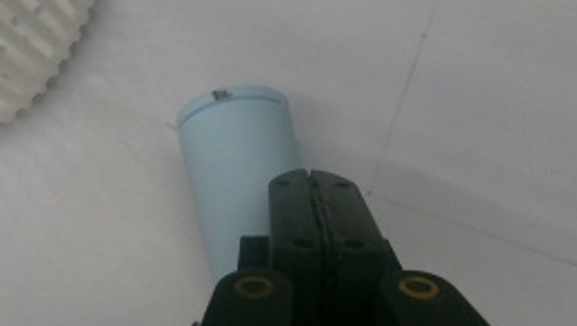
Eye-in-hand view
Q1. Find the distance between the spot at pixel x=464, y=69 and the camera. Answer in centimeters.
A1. 14.8cm

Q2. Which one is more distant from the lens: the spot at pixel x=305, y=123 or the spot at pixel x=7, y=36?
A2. The spot at pixel x=305, y=123

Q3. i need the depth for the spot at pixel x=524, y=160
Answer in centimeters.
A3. 14.0cm

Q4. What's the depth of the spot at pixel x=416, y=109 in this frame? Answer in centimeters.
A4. 14.6cm

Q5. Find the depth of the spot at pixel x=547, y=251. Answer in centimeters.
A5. 13.5cm

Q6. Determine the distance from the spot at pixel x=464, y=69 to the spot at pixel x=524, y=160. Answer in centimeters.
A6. 3.2cm

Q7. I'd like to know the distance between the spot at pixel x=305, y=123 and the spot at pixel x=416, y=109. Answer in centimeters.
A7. 3.3cm

